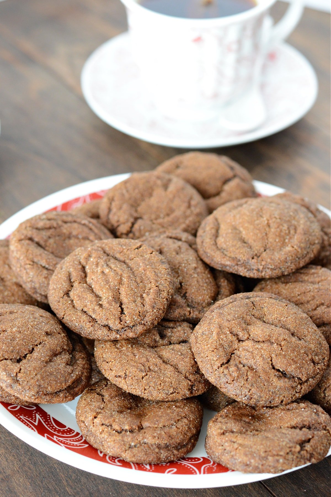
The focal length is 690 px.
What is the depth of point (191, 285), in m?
0.35
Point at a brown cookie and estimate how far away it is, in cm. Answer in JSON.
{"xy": [137, 424], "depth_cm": 31.5}
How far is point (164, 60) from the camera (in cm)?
43.4
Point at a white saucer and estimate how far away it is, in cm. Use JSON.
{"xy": [155, 127], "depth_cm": 46.4}
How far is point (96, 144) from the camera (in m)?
0.49
